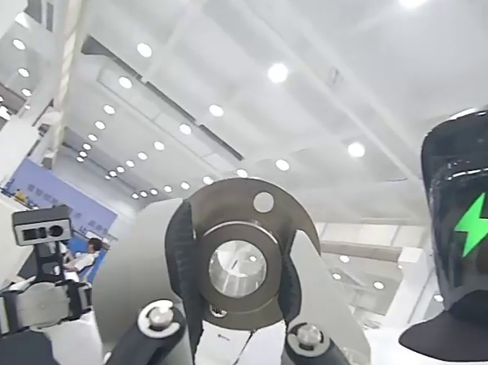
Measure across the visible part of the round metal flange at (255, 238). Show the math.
Real size ≈ 5.1 cm
Opposite edges: (248, 179), (266, 325)
Size in pixels = √((266 − 248)² + (325 − 179)²) = 147 px
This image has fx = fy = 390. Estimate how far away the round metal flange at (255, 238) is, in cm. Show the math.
Depth = focal length × real size ÷ size in pixels = 390 × 5.1 ÷ 147 = 13.5 cm
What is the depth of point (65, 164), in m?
7.977
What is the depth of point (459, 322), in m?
0.405
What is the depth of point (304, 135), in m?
6.862
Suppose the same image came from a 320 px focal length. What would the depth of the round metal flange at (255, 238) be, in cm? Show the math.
Depth = focal length × real size ÷ size in pixels = 320 × 5.1 ÷ 147 = 11.1 cm
